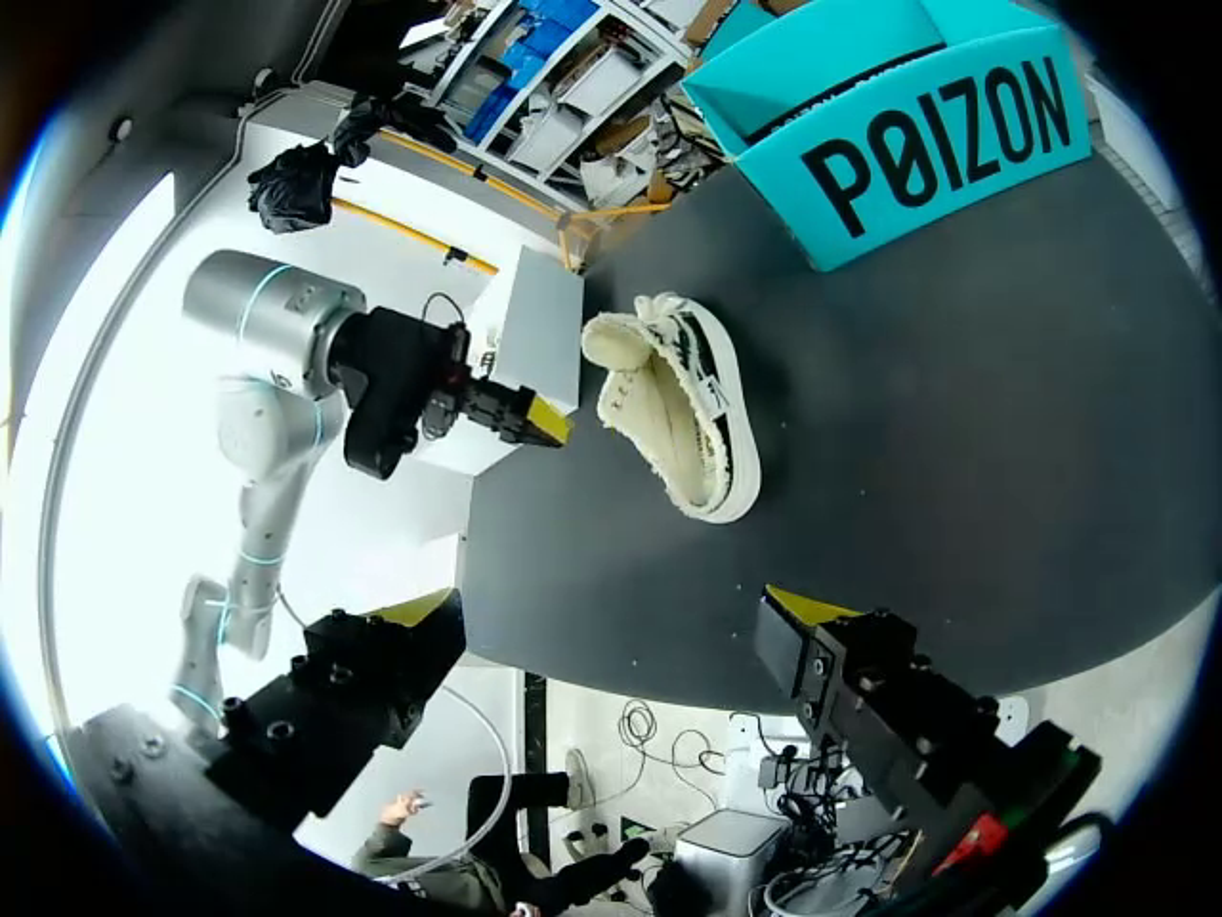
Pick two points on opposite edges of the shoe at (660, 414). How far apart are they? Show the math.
Physical span ≈ 12.3 cm
Edges: (609, 427), (741, 395)
Span in the image = √((741 - 609)² + (427 - 395)²) = 136 px
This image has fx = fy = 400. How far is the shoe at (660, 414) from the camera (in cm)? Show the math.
Depth = focal length · physical span / span in the image = 400 · 12.3 / 136 = 36.2 cm
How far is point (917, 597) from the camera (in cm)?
20.2
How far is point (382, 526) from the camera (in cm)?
143.0
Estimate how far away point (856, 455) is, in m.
0.268
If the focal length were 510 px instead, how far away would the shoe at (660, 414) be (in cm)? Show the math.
Depth = focal length · physical span / span in the image = 510 · 12.3 / 136 = 46.1 cm
